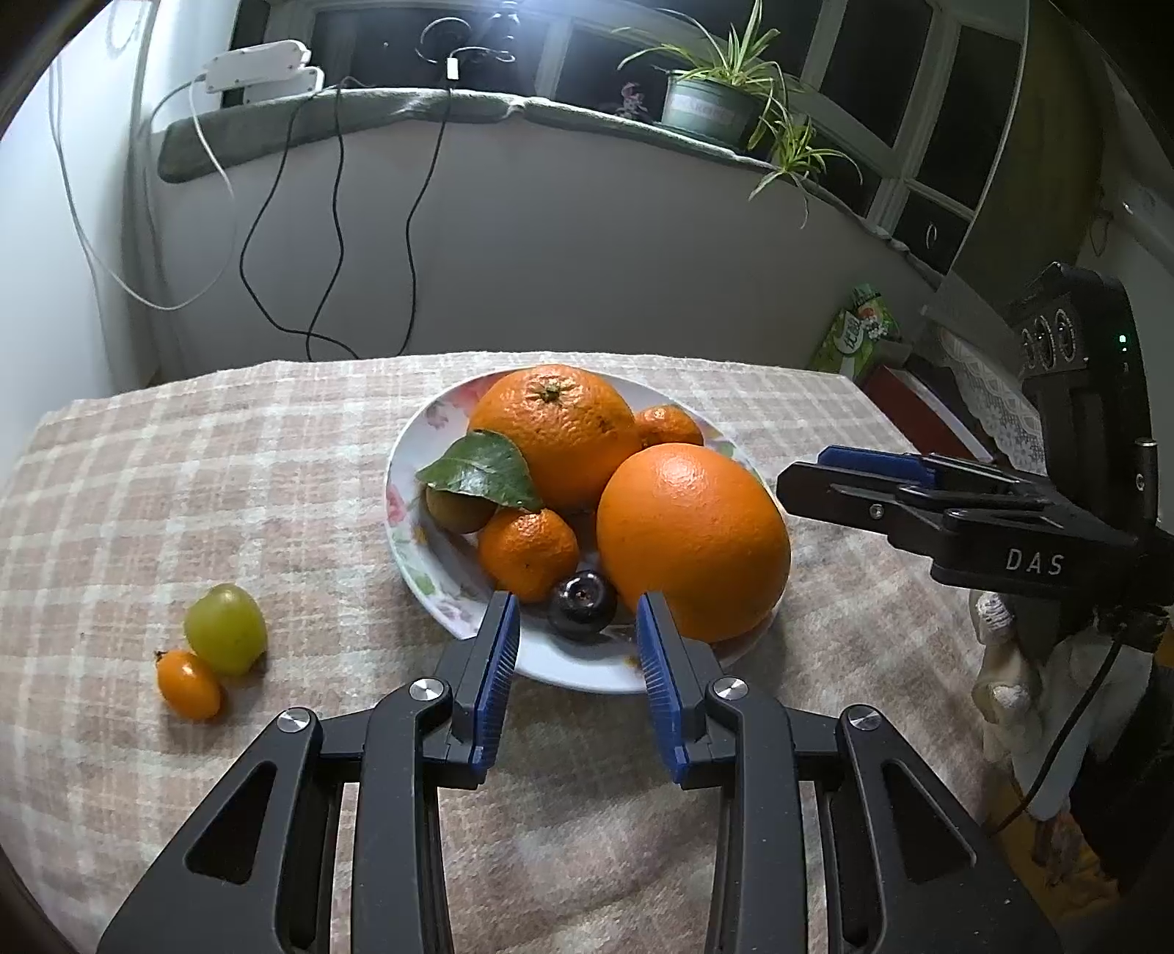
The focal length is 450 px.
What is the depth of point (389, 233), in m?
0.425
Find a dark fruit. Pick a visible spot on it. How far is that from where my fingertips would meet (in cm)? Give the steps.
Where the fingertips would meet: pixel (577, 605), depth ≈ 13.1 cm
Dark fruit: pixel (580, 610), depth ≈ 14.5 cm
Ahead = object depth - fingertip depth = 14.5 - 13.1 = 1.4 cm
Right of the fingertips ≈ 0.1 cm
Down from the fingertips ≈ 0.6 cm
Straight-line distance = √(ahead² + right² + down²) = √(1.4² + 0.1² + 0.6²) = 1.5 cm
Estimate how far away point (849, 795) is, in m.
0.049
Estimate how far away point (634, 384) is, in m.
0.250
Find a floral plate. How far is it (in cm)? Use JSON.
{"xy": [438, 564], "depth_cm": 15.4}
